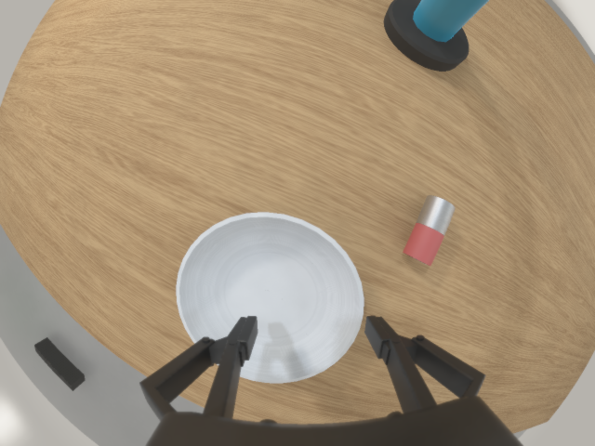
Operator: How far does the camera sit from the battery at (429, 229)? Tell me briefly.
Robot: The camera is 15.6 cm from the battery at (429, 229).
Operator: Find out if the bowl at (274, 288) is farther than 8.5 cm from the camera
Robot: yes
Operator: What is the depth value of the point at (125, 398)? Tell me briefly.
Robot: Maybe 126.9 cm.
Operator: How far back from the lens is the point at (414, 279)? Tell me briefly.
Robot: Depth: 18.4 cm.
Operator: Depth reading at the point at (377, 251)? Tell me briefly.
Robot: Approximately 18.2 cm.
